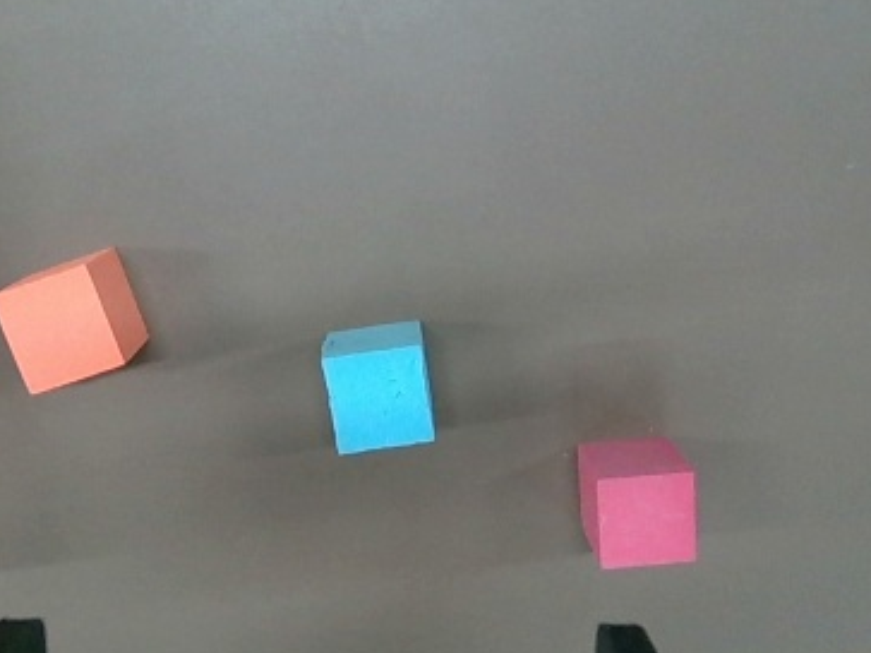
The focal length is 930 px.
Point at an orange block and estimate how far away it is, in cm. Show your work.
Location: (70, 320)
Opposite edges: (9, 345), (133, 299)
Span in pixels = sqrt((133 - 9)**2 + (345 - 299)**2) = 132 px
Actual span ~ 7.5 cm
Depth = focal length * actual span / span in pixels = 930 * 7.5 / 132 = 52.8 cm
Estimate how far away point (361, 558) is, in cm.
62.6
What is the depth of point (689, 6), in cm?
54.9
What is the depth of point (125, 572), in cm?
62.7
